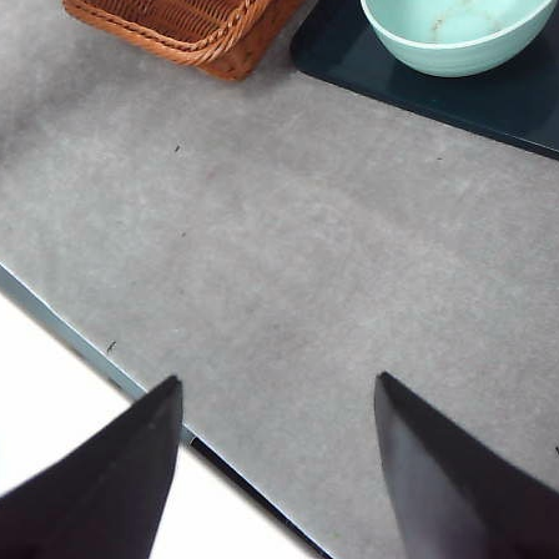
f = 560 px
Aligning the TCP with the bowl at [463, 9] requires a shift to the right.
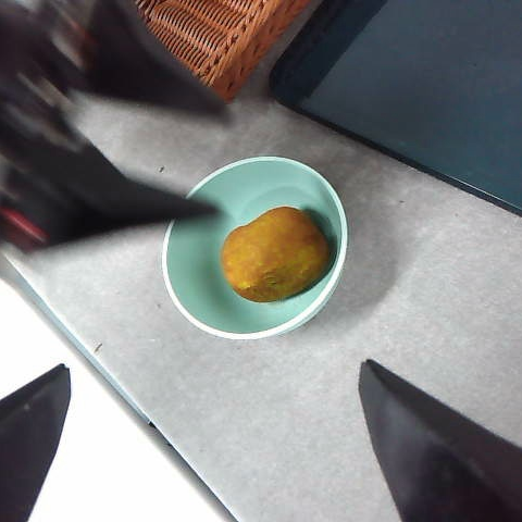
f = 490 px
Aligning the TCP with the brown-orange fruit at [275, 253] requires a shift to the right.
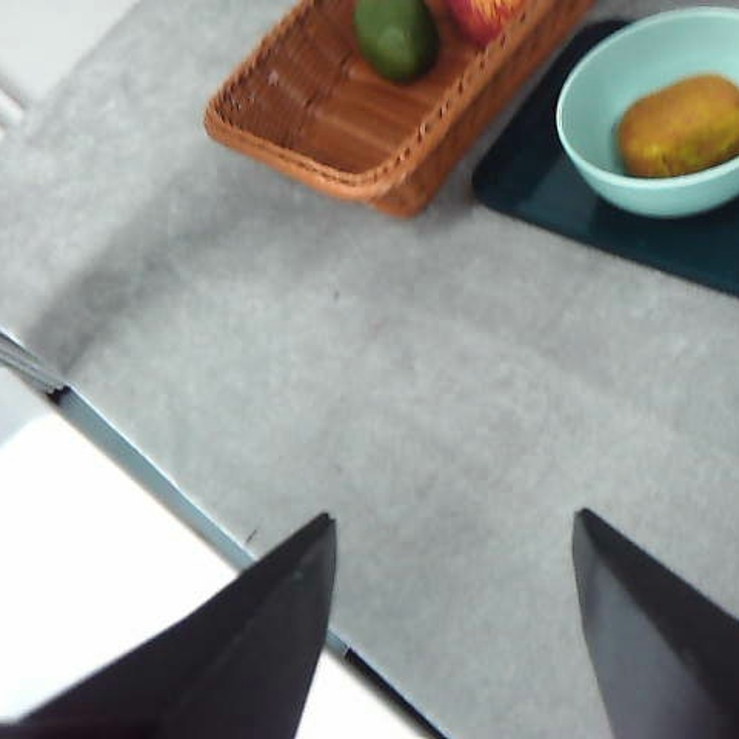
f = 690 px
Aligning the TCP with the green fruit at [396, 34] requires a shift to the left.
